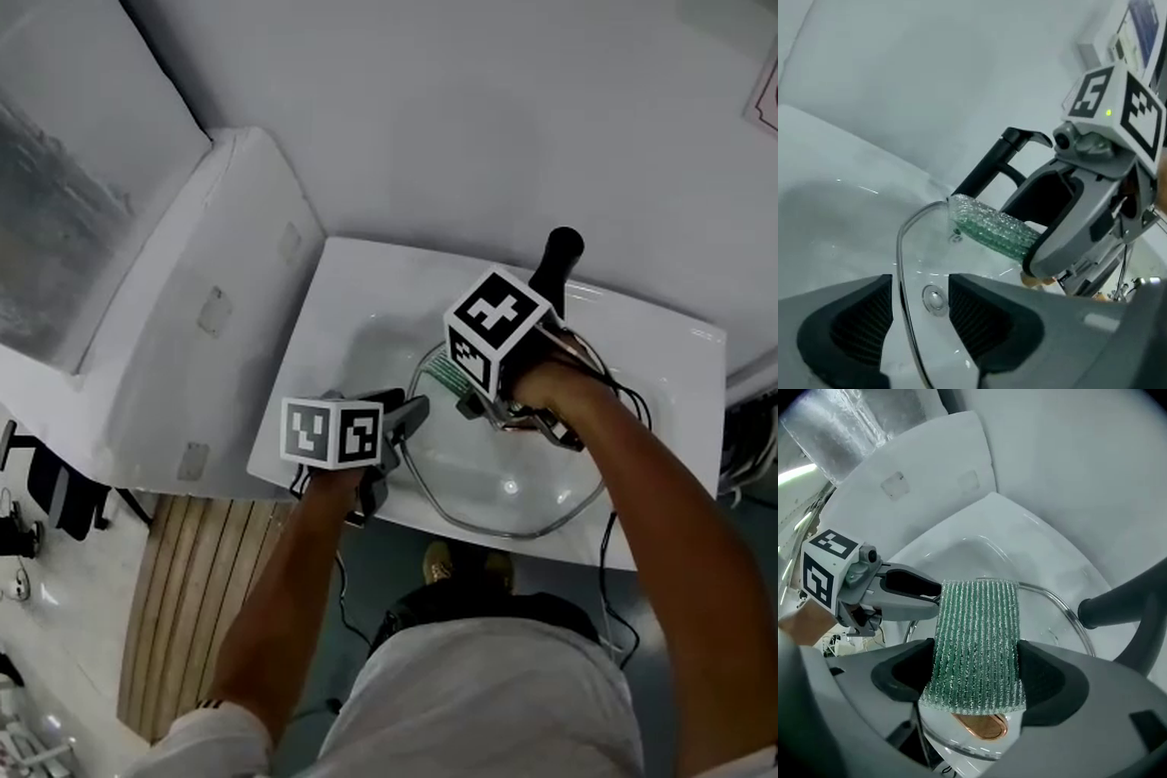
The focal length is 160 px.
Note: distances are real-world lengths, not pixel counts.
Input: Determine the distance from pixel <834, 120> to pixel <959, 244>. Answer in a sentence.
Output: Taking depth into account, pixel <834, 120> and pixel <959, 244> are 33.3 centimetres apart.
Input: Given 7 centimetres, is pixel <793, 127> nearer the camera than that? Reply YES or NO.
Output: NO
Input: Between pixel <793, 127> and pixel <1034, 244>, how far is it? Answer in a sentence.
Output: A straight line from pixel <1034, 244> to pixel <793, 127> would be 30.6 centimetres long.
Input: Kindly provide the distance between pixel <885, 141> and pixel <919, 50>. Answer in a sentence.
Output: The Euclidean distance from pixel <885, 141> to pixel <919, 50> measures 18.0 centimetres.
